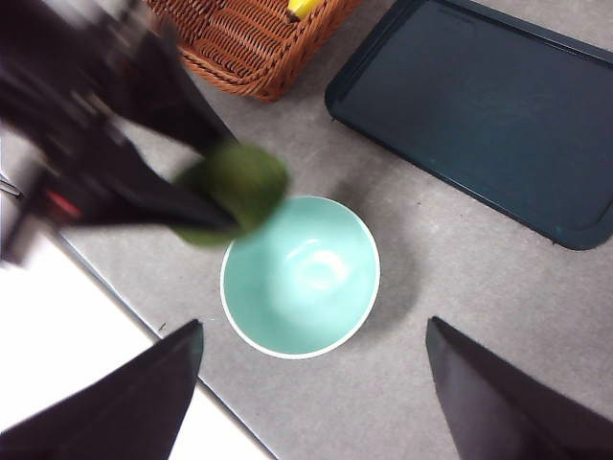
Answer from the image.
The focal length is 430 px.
Which direction, left or right, would a camera pan that heads toward the dark tray at [490, 100]?
right

Which side of the dark tray at [490, 100] do I nudge, right or left, so it ends up closer to the middle of the image?
right

